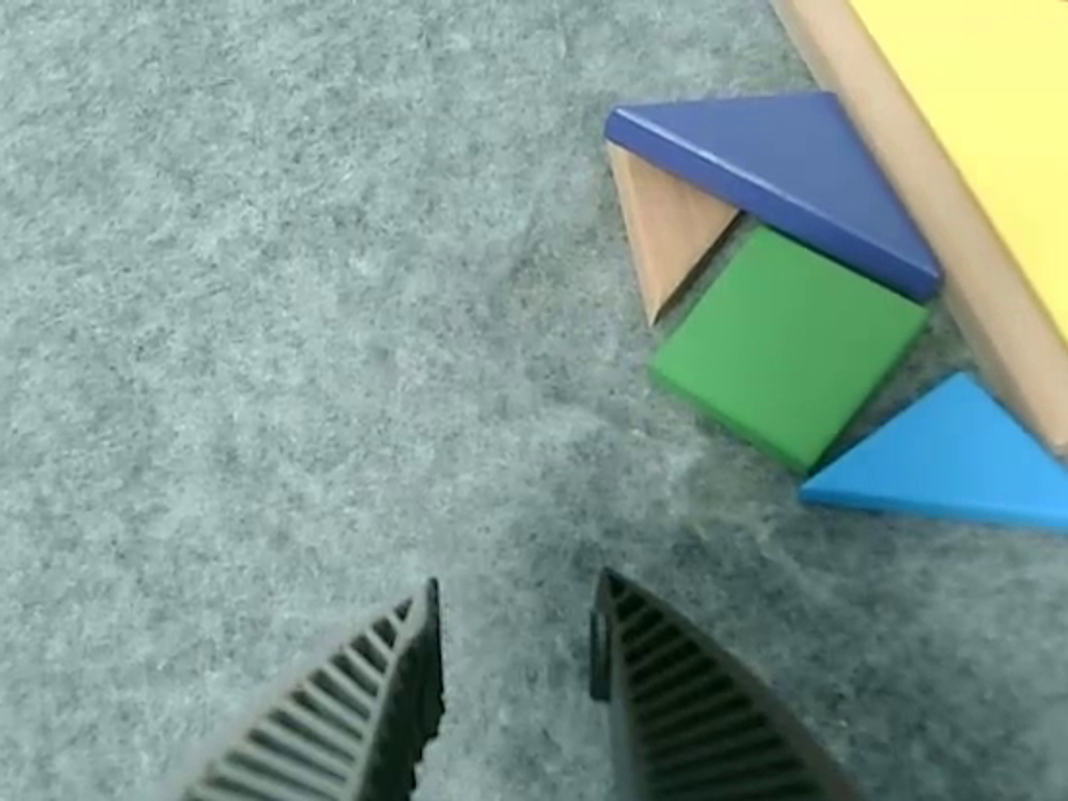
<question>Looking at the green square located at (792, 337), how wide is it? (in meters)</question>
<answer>0.032 meters.</answer>
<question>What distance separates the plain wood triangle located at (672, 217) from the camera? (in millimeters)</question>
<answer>164 millimeters.</answer>
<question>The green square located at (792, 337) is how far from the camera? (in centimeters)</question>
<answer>14.8 centimeters.</answer>
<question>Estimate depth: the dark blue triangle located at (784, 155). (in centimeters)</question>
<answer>15.7 centimeters.</answer>
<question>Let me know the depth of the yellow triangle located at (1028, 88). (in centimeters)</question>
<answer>15.4 centimeters.</answer>
